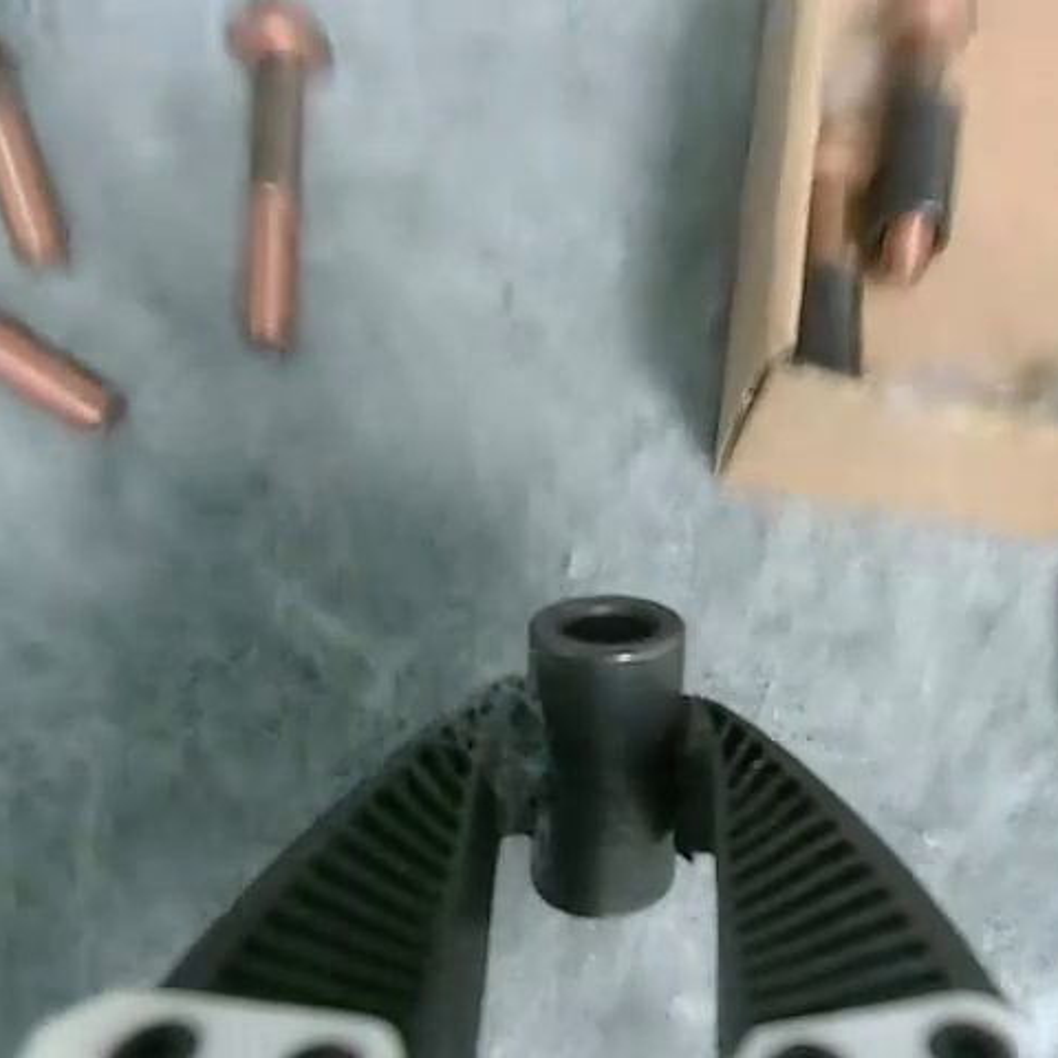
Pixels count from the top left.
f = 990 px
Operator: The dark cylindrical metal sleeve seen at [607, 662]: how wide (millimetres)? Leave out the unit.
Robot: 15
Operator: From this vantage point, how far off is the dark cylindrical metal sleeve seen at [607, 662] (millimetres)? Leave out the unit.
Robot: 109
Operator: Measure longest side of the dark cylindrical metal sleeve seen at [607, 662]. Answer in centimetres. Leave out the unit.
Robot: 3.8
